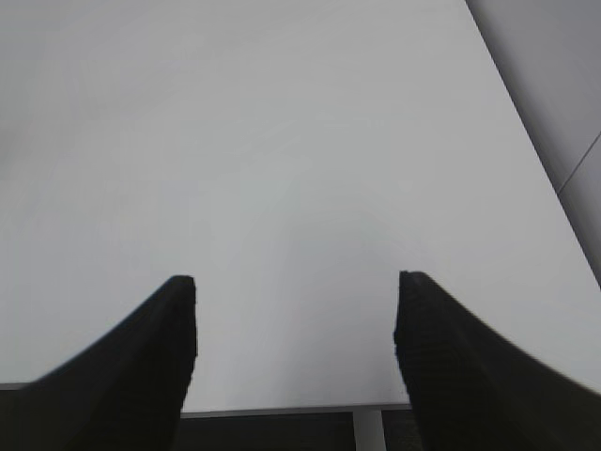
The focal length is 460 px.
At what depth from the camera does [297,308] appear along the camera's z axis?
36.1cm

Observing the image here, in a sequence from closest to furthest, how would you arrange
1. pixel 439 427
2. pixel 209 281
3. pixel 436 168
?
pixel 439 427, pixel 209 281, pixel 436 168

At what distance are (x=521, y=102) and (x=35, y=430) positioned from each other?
566 millimetres

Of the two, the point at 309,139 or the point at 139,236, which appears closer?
the point at 139,236

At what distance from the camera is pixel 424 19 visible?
1.926 feet

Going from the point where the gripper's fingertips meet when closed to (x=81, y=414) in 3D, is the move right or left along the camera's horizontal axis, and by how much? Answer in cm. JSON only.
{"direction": "left", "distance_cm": 2.9}

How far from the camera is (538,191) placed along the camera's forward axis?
42.8 centimetres

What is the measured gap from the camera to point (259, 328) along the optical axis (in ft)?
1.153

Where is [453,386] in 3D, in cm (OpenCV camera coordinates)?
(2.7, 3.2, 8.4)

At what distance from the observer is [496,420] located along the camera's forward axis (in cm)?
6.6

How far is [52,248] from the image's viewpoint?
1.280 feet

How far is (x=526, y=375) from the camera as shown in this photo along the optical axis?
0.074 meters

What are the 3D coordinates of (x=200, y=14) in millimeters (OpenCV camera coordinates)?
(-129, -245, 587)

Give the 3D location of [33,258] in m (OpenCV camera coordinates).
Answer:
(-0.223, 0.042, 0.385)

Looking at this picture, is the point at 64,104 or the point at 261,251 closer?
the point at 261,251

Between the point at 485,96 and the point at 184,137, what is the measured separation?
0.324 metres

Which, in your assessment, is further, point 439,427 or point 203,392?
point 203,392

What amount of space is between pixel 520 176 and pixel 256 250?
0.258 m

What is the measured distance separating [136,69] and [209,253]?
0.262m

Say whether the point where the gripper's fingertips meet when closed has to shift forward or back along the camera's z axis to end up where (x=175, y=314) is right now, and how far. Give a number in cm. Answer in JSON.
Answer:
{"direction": "back", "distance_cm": 2.1}

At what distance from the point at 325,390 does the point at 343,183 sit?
18.7 centimetres

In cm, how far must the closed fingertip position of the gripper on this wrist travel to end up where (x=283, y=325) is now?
24.1

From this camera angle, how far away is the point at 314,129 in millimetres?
474

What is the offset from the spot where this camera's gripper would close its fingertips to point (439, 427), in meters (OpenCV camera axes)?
(0.028, 0.018, -0.029)

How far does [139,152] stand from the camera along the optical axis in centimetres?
45.3

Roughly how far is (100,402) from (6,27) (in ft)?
2.131

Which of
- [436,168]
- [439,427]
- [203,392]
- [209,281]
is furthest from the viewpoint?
[436,168]
